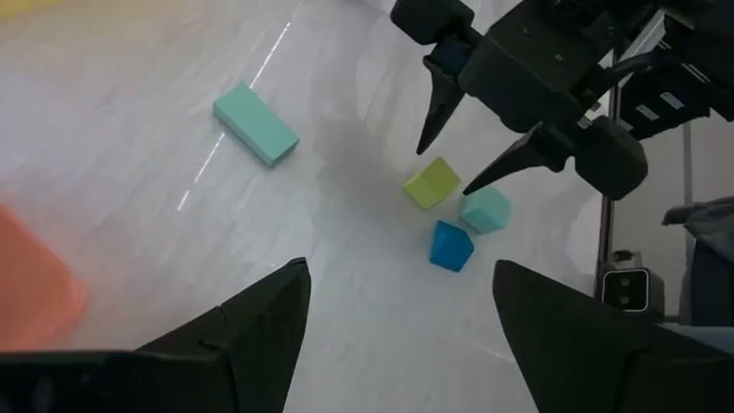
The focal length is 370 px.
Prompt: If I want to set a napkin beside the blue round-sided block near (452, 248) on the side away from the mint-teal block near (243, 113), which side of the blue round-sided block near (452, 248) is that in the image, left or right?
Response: right

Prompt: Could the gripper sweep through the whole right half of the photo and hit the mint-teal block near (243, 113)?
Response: no

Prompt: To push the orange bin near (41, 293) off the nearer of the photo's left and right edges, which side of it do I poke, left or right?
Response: right

